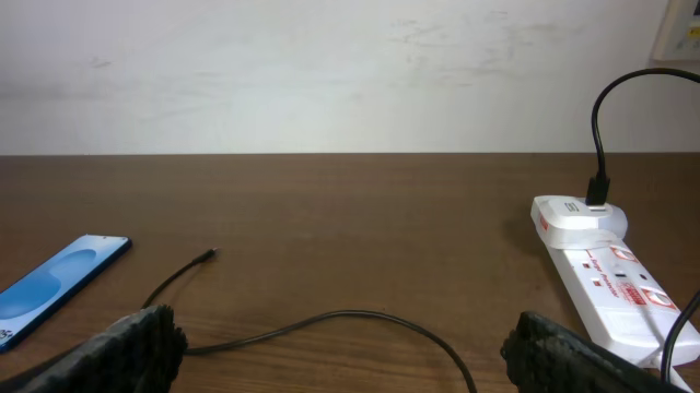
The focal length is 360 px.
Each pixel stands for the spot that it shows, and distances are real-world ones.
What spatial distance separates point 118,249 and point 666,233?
24.52 inches

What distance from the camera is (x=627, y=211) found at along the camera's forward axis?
1.407 ft

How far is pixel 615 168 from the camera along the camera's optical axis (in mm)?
528

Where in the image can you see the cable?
(360, 313)

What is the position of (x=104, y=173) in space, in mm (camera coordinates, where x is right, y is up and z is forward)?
(-439, 40, 638)

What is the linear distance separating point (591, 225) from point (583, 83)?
12.61 inches

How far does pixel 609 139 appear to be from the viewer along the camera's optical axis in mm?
572

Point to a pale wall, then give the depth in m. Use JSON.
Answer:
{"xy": [327, 66], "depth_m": 0.575}

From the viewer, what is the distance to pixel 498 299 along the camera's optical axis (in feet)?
1.05

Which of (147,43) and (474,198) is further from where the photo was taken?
(147,43)

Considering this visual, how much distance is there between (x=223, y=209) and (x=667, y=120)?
0.69 m

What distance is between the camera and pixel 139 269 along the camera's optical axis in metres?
0.39

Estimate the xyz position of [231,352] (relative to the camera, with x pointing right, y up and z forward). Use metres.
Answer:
(-0.095, -0.129, 0.291)

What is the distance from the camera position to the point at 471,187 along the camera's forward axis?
0.51 meters

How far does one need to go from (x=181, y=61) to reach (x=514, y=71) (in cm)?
54.5

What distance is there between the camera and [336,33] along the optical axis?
54.8 centimetres

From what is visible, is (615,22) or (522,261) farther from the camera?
(615,22)

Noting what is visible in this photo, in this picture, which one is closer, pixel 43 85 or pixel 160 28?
pixel 160 28

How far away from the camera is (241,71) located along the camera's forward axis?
0.60 metres
